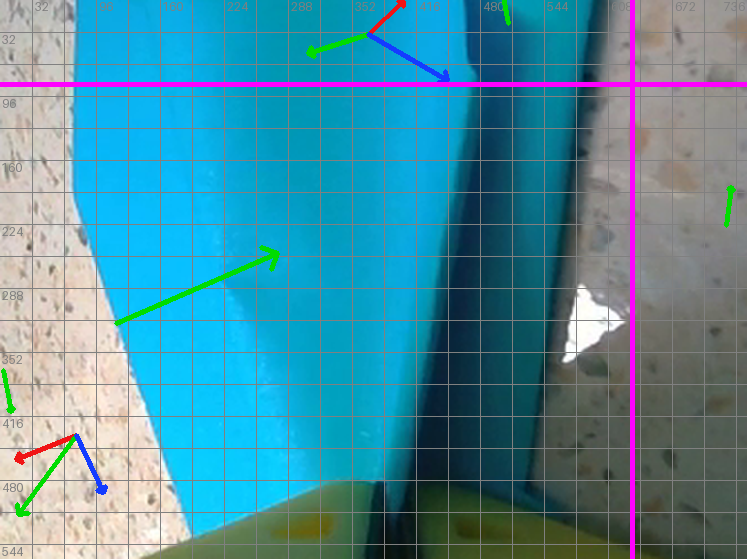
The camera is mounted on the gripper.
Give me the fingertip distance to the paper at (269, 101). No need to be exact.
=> Close to 48mm.
